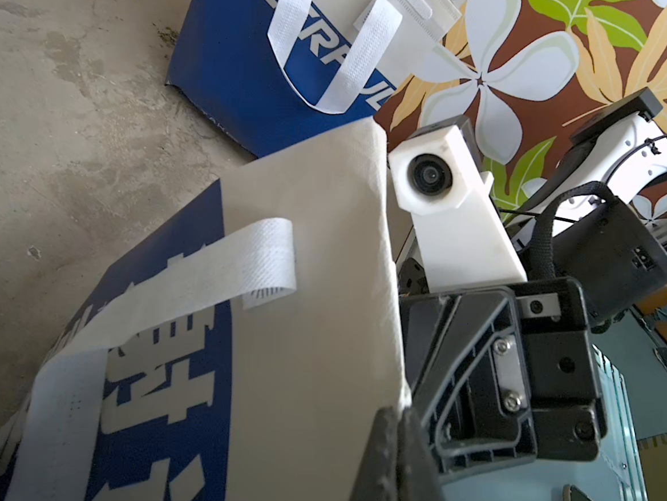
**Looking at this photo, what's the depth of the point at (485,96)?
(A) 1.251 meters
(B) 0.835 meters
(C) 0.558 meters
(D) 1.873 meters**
(C)

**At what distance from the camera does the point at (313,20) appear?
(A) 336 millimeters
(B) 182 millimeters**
(A)

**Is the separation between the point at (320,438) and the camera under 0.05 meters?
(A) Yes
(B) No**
(B)

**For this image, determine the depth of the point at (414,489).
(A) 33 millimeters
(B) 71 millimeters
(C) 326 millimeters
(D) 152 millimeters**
(B)

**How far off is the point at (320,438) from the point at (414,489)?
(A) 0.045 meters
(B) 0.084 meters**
(A)

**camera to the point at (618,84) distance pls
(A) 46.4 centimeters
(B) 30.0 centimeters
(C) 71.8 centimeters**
(A)

